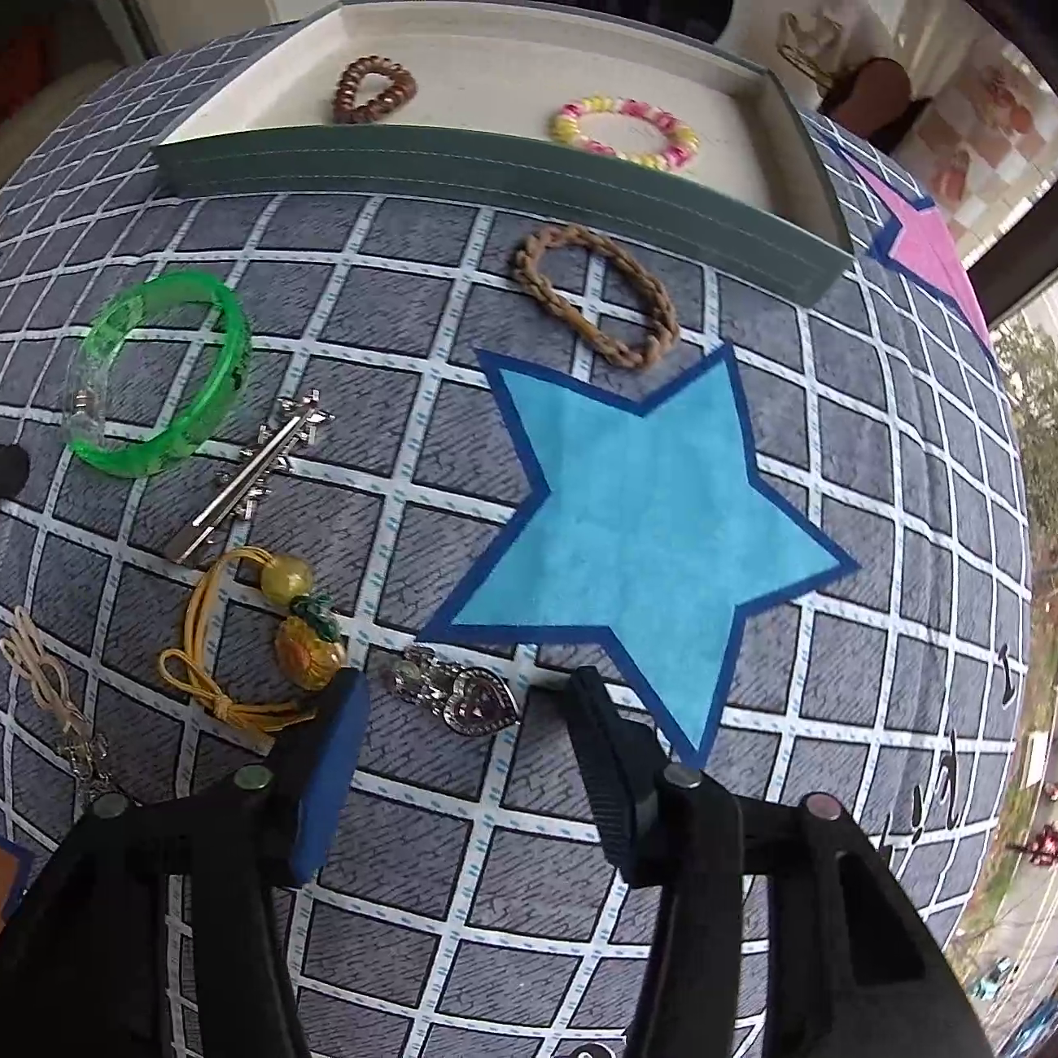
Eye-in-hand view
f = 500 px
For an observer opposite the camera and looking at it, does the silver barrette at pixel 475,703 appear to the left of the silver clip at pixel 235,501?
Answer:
yes
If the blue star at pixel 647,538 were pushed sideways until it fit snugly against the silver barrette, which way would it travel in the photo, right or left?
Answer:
left
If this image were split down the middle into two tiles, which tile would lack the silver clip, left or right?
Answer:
right
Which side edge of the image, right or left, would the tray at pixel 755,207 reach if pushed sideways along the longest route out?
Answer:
left
